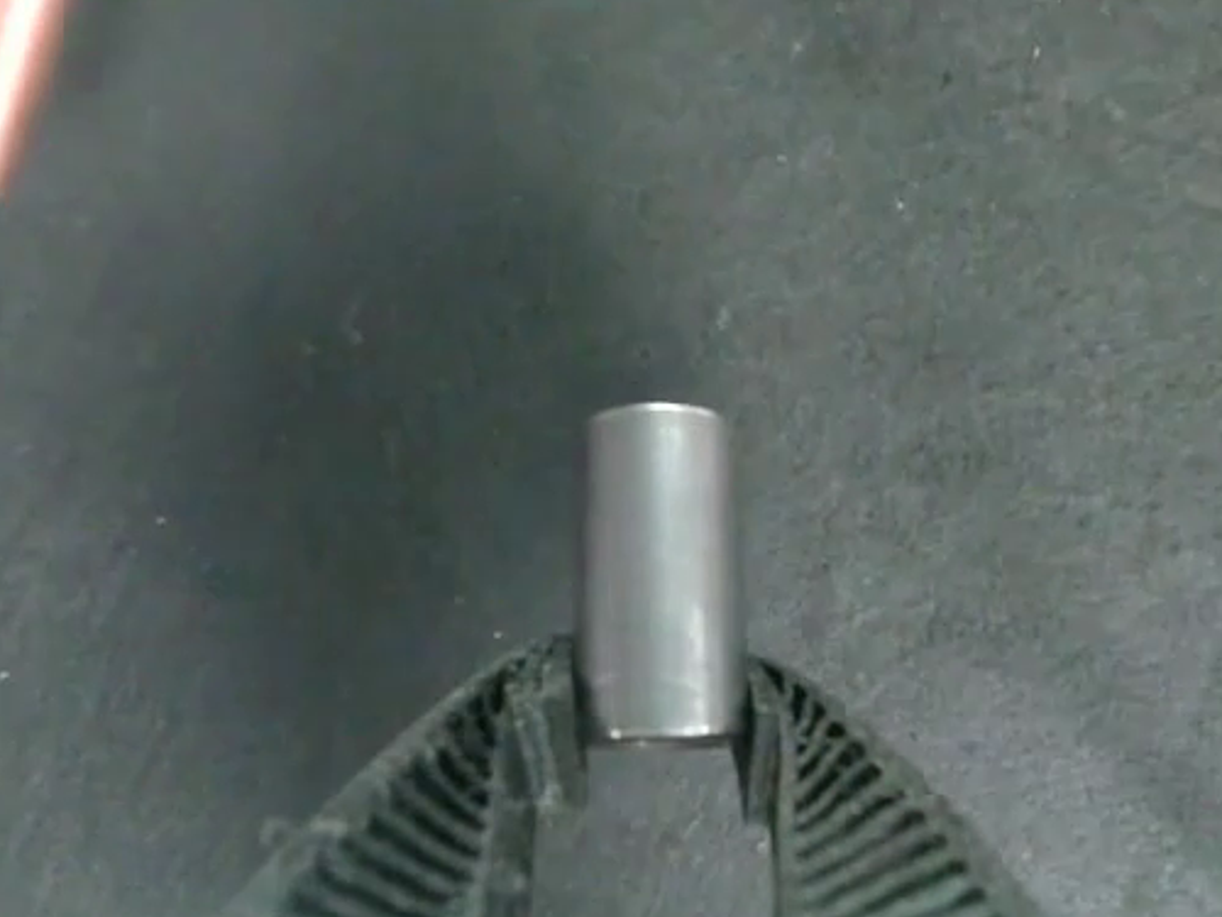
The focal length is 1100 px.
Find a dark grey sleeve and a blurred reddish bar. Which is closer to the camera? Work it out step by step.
Dark grey sleeve: at (651, 561), depth ≈ 12.5 cm
Blurred reddish bar: at (6, 67), depth ≈ 19.8 cm
Depths: 12.5 < 19.8
Closer: dark grey sleeve
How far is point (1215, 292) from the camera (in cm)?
17.4
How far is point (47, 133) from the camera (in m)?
0.196
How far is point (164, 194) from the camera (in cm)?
19.3
